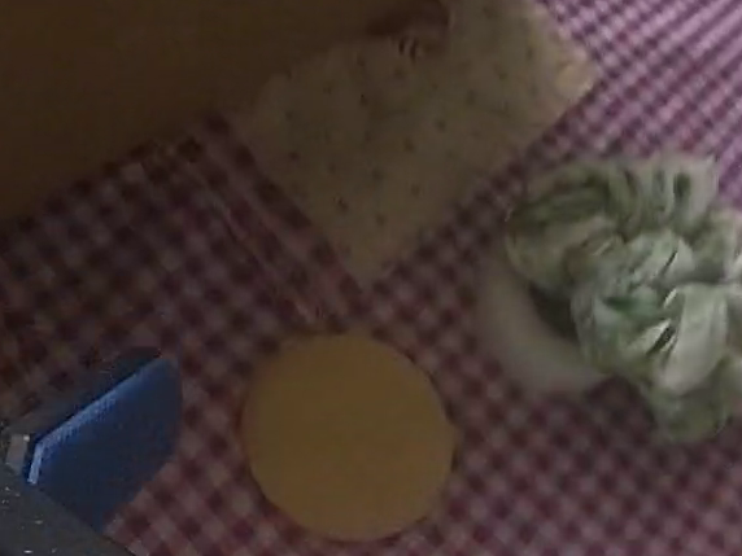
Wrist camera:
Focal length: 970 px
If arms enter from the left and right edges of the photo and the nearer arm always does the grasp, should the left arm take the green scrunchie near (632, 290)?
Answer:
no
To back away from the green scrunchie near (632, 290), should the gripper move toward the left or right side of the image?
Answer:
left
